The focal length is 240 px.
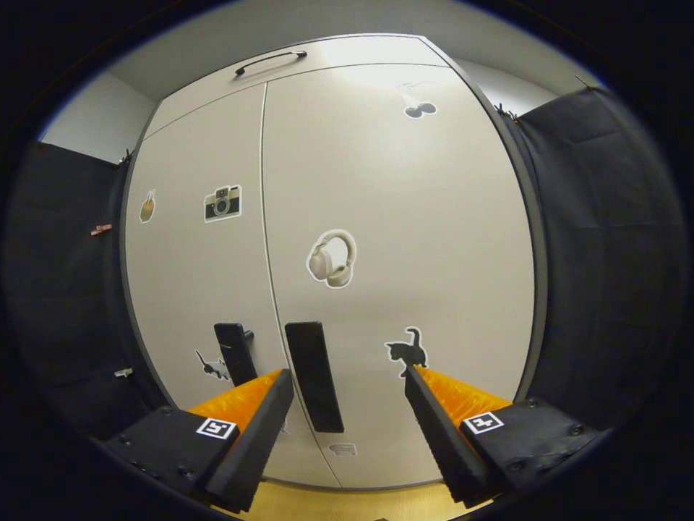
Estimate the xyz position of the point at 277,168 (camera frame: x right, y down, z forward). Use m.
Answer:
(-0.066, -0.099, 0.197)

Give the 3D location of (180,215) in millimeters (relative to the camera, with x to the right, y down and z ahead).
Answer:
(-186, -58, 206)

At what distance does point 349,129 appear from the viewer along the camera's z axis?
0.190 m

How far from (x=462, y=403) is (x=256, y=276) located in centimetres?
19.4

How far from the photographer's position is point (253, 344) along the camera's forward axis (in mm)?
204

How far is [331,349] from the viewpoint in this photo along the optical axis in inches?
7.82

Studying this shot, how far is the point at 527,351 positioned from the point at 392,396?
0.160 metres

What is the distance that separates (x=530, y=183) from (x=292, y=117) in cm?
25.6

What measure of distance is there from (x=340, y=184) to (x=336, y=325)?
14.0 centimetres

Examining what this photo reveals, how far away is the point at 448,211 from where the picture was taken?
0.604 ft

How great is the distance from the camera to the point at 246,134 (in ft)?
0.651

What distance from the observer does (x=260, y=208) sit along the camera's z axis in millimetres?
199

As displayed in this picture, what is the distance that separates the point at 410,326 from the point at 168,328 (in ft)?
0.899

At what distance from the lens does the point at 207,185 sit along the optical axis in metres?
0.203

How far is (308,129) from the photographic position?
19.3 cm

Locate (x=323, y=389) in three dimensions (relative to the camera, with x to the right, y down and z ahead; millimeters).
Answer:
(-20, 128, 173)

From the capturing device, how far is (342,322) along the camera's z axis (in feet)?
0.645

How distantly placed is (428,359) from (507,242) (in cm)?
14.7
